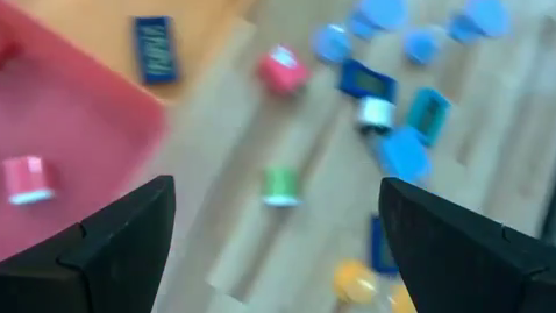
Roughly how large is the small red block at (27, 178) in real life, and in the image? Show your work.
Physical size ≈ 3.8 cm
Opposite edges: (24, 156), (32, 203)
Apparent size = sqrt((32 - 24)^2 + (203 - 156)^2) = 48 px
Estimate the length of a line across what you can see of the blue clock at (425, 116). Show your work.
Physical size ≈ 4.4 cm
Opposite edges: (410, 109), (443, 124)
Apparent size = sqrt((443 - 410)^2 + (124 - 109)^2) = 36 px
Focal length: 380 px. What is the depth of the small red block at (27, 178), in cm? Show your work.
Depth = focal length * physical size / apparent size = 380 * 3.8 / 48 = 30.1 cm
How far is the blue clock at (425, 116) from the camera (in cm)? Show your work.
Depth = focal length * physical size / apparent size = 380 * 4.4 / 36 = 46.4 cm
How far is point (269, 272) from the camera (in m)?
0.372
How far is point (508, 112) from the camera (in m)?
0.494
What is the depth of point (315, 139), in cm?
40.6
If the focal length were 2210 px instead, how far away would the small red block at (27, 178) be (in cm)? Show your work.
Depth = focal length * physical size / apparent size = 2210 * 3.8 / 48 = 175.0 cm
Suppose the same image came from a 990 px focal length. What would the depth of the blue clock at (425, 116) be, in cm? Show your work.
Depth = focal length * physical size / apparent size = 990 * 4.4 / 36 = 121.0 cm
